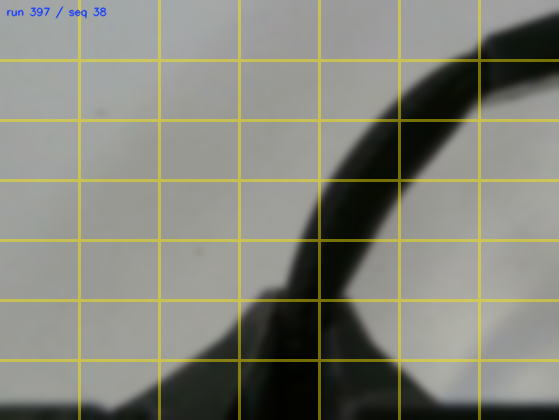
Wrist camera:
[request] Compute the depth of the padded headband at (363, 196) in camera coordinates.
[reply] 11.8 centimetres.
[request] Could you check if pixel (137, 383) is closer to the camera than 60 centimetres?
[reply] Yes.
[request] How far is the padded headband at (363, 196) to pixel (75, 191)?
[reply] 36.1 centimetres.
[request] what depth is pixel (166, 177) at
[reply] 41.5 centimetres.
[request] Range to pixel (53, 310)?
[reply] 41.7 centimetres.
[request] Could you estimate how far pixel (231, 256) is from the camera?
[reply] 37.8 centimetres.
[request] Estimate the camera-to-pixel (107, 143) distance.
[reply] 44.3 centimetres.
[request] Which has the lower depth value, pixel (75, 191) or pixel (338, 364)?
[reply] Pixel (338, 364).
